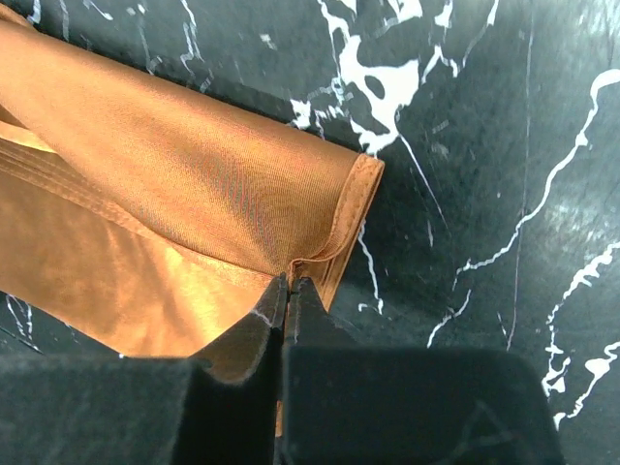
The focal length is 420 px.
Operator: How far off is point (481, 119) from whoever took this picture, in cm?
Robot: I'd estimate 13.2 cm.
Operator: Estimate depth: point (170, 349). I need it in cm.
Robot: That's 21.8 cm.
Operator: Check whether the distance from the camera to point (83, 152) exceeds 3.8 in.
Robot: Yes.
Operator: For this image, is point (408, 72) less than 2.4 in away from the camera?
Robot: No.
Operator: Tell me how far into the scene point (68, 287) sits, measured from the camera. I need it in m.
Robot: About 0.233 m from the camera.
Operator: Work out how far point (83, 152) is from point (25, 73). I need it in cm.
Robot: 4.0 cm or so.
